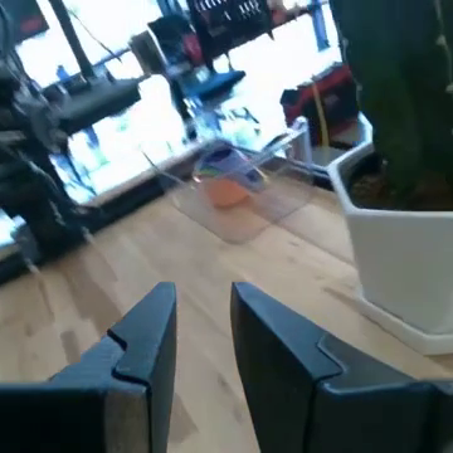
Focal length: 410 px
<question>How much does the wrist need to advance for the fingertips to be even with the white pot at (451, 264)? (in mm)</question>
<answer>135</answer>
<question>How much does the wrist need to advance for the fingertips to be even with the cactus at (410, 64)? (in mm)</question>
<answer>164</answer>
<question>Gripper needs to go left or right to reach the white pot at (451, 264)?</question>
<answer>right</answer>
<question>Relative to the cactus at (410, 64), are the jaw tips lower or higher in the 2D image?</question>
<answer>lower</answer>
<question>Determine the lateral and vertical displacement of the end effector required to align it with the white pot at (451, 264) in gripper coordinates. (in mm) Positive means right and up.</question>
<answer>[167, -55]</answer>
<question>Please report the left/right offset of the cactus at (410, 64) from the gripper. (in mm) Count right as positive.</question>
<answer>133</answer>
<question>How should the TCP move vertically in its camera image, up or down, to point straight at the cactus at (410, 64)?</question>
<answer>up</answer>
